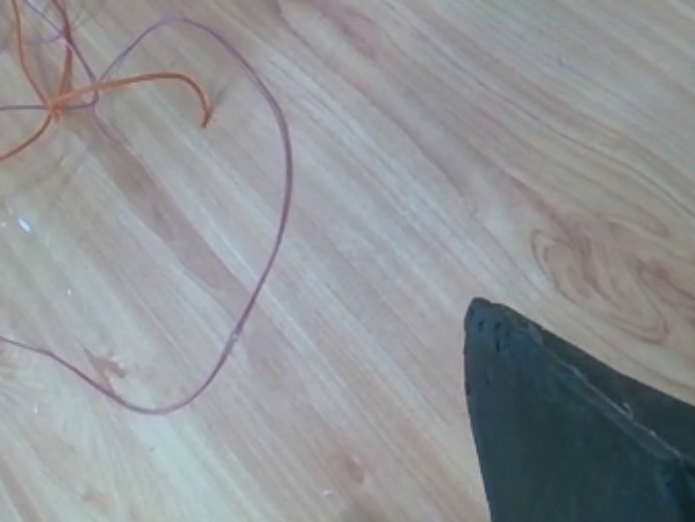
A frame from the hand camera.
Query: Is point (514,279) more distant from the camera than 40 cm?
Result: no
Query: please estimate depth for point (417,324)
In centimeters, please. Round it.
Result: 29 cm
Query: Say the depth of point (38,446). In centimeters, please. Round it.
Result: 37 cm
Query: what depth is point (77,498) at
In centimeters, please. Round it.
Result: 36 cm
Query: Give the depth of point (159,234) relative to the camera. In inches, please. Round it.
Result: 13 in
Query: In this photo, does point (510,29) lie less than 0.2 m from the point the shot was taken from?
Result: no
